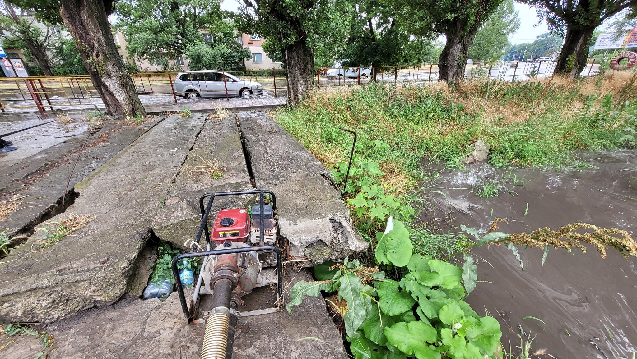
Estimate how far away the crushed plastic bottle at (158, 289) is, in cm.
156.0
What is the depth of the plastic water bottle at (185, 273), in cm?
167.4
